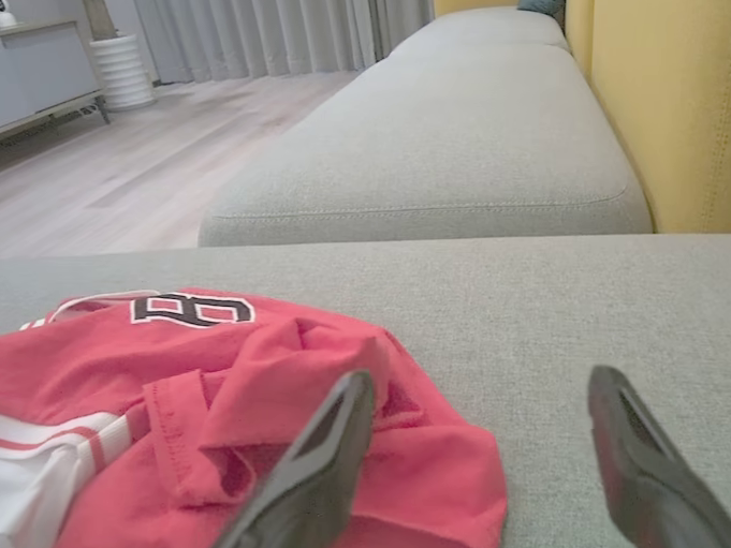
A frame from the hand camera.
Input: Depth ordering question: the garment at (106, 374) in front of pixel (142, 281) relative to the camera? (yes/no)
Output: yes
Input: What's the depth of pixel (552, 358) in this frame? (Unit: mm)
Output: 264 mm
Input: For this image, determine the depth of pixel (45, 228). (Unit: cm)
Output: 183.5 cm
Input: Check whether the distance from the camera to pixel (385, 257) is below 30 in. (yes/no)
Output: yes
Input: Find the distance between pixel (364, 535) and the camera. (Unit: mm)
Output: 187 mm
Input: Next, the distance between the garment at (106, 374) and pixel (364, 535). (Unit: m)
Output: 0.144 m
